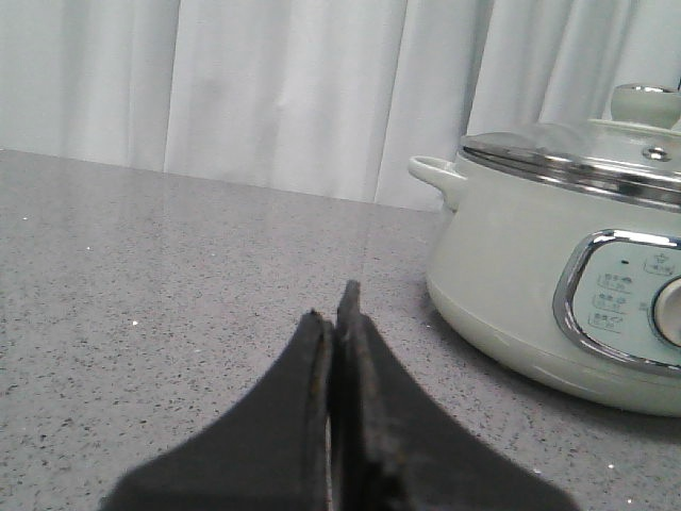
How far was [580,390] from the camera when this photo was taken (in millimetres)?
310

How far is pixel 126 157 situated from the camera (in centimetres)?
77.8

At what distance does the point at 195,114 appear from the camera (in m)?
0.753

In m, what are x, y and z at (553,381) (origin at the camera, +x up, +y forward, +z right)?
(-0.090, 0.318, 0.128)

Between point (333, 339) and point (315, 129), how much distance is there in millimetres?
676

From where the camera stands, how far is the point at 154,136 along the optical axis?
0.765 m

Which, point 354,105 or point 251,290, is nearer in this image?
point 251,290

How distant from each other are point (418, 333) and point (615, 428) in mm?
137

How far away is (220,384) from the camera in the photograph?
29.4 cm

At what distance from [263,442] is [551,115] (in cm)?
77.3

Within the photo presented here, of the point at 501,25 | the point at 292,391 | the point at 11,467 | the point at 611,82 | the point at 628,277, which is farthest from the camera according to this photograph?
the point at 611,82

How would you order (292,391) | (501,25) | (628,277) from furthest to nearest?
(501,25), (628,277), (292,391)

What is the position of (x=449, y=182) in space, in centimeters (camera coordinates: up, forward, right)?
(3.5, 36.6, 7.6)

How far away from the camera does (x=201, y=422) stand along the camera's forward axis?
0.262 metres

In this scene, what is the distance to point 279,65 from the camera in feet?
2.427

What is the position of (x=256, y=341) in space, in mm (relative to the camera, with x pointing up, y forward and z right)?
(-72, 346, -56)

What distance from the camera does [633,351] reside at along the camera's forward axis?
286mm

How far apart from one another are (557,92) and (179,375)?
65.3 centimetres

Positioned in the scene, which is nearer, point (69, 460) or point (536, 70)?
point (69, 460)

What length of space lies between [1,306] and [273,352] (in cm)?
18.4

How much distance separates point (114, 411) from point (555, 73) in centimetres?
69.5

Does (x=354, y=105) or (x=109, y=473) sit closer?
(x=109, y=473)

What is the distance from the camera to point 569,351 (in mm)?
304
